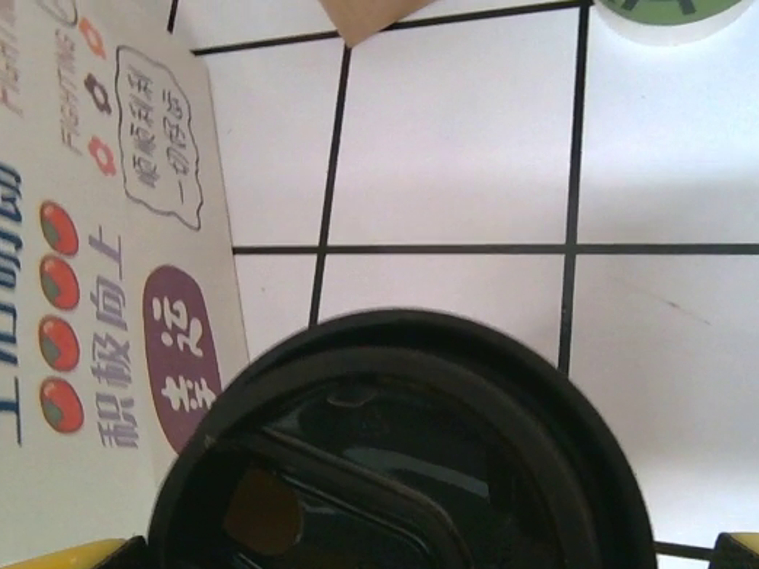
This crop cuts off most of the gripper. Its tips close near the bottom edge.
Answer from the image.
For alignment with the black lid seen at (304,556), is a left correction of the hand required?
yes
